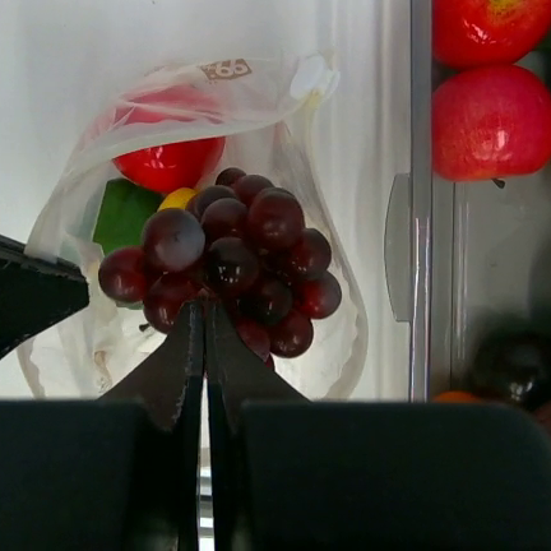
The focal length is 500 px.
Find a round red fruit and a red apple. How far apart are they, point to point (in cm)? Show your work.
Round red fruit: at (316, 296), depth ≈ 18.0 cm
Red apple: at (495, 120), depth ≈ 29.7 cm
Gap in the image plane ≈ 16.3 cm
Depth gap = 29.7 - 18.0 = 11.7 cm
Distance = sqrt(gap in the image plane^2 + depth gap^2) = sqrt(16.3^2 + 11.7^2) = 20.1 cm
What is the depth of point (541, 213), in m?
0.370
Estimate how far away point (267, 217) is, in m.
0.172
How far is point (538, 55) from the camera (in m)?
0.348
